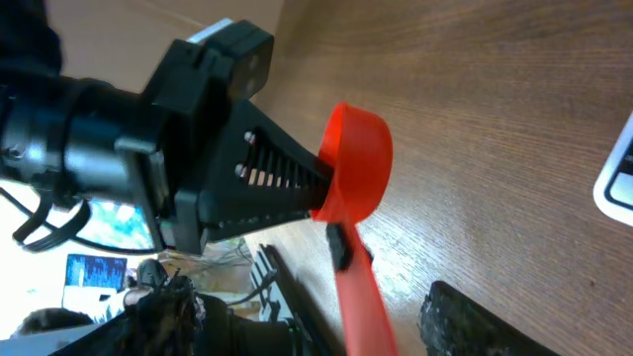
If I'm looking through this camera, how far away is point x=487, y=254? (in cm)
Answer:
The depth is 21.2cm.
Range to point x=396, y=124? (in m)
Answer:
Its depth is about 0.319m.
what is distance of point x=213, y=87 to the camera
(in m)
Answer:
Roughly 0.143m.
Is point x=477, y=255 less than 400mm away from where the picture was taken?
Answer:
Yep
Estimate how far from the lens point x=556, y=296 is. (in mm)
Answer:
174mm.
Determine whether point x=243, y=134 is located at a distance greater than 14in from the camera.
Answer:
Nope
